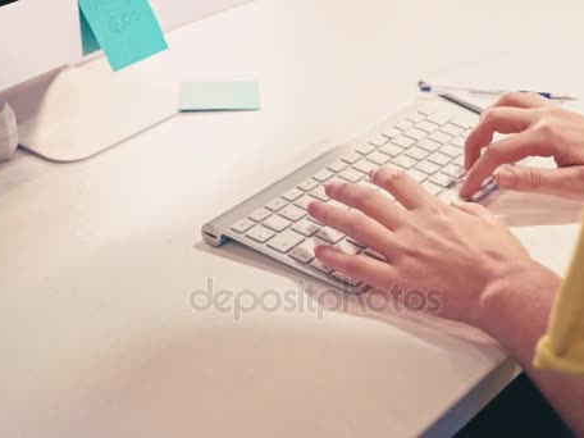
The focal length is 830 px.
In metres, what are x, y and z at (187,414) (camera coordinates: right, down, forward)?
(-0.07, 0.13, 0.55)

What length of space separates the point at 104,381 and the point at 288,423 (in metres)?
0.14

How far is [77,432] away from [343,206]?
297 mm

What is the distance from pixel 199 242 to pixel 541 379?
30cm

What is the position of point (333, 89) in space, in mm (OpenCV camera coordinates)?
(48, -148, 947)

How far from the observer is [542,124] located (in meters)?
0.77

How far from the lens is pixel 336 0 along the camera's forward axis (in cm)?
117

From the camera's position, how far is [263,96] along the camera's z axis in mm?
937

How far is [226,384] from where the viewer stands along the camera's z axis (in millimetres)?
567

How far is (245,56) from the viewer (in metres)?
1.02

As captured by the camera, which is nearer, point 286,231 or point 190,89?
point 286,231

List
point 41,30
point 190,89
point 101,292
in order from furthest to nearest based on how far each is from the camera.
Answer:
point 190,89, point 41,30, point 101,292

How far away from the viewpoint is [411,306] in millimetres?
630

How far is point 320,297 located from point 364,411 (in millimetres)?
125

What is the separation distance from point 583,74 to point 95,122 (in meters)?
0.55

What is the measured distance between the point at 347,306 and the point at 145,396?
6.6 inches

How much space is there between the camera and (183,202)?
76cm

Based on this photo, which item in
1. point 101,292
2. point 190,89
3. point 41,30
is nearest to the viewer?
point 101,292

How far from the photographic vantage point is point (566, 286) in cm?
41

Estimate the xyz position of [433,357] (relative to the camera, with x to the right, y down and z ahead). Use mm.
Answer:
(99, 98, 580)

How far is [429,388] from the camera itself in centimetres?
55

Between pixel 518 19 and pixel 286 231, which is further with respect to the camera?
pixel 518 19

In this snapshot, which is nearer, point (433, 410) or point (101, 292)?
point (433, 410)
